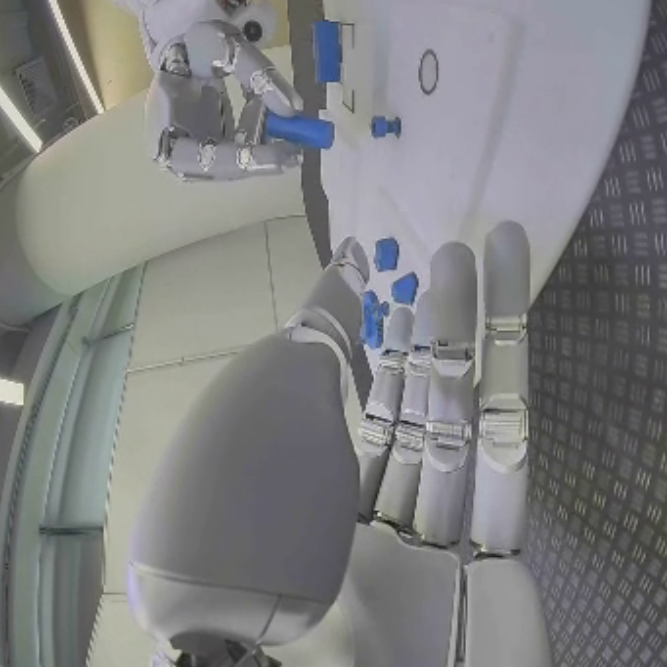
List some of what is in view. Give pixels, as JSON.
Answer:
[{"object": "pin", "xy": [300, 132]}]

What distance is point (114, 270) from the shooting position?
4.289 feet

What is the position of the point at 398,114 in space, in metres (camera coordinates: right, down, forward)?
(0.047, -0.128, 0.169)

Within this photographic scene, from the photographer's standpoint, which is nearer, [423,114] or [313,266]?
[423,114]

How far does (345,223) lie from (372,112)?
0.542 feet

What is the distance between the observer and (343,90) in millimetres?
252

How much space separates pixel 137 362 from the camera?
1.22 metres

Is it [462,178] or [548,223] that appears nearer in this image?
[548,223]

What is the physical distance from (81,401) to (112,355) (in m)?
0.40

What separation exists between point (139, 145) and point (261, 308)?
3.083ft

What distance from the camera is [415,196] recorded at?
0.18 m

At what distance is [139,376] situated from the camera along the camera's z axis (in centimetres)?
117.7

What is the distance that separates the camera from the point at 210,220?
136.4 centimetres

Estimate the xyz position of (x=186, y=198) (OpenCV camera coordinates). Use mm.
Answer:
(-764, -590, 1226)

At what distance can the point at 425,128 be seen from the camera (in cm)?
14.5

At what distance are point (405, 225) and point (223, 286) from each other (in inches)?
60.18

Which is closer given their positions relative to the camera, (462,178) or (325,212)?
(462,178)

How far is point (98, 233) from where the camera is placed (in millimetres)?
1123
